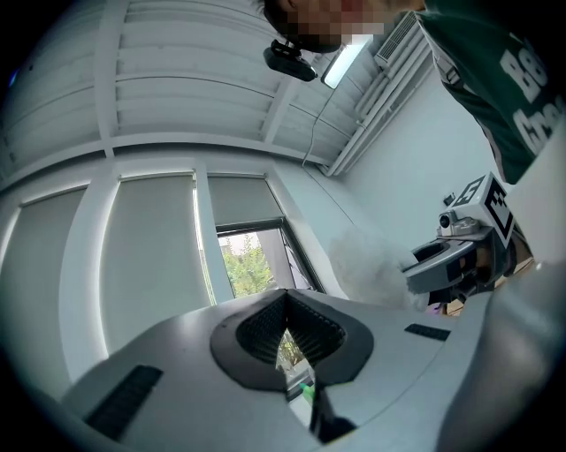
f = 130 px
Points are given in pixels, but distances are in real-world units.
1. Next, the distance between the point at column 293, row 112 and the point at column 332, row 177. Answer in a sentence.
The vector from the point at column 293, row 112 to the point at column 332, row 177 has a length of 1.32 meters.
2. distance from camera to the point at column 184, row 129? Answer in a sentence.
The z-distance from the camera to the point at column 184, row 129 is 0.99 meters.
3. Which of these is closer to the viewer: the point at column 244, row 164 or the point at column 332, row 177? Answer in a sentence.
In the comparison between the point at column 244, row 164 and the point at column 332, row 177, the closer to the camera is the point at column 244, row 164.
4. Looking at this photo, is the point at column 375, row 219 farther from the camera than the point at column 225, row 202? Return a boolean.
True
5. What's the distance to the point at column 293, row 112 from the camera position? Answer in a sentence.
The distance between the lens and the point at column 293, row 112 is 1.37 meters.
